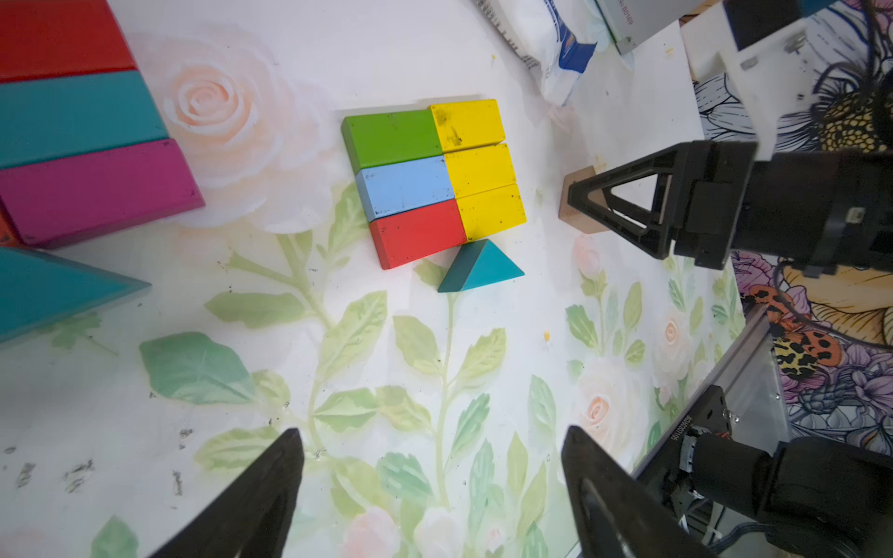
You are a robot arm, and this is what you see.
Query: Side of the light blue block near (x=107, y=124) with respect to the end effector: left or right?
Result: left
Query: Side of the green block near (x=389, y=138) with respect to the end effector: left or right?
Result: left
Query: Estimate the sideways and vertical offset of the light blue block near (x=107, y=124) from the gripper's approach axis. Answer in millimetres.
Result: 143 mm left, then 80 mm up
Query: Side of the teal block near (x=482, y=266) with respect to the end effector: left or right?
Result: right
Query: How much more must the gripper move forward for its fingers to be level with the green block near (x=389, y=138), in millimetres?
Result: 151 mm
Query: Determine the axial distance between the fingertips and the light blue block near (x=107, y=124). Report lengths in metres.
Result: 0.086 m
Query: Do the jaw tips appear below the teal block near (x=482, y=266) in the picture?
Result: yes
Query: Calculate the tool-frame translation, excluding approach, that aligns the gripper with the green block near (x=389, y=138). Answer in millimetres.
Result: 30 mm left, then 68 mm up
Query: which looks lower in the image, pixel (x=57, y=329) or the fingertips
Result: the fingertips
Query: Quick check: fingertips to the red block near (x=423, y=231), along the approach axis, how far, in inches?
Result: 5.2 in
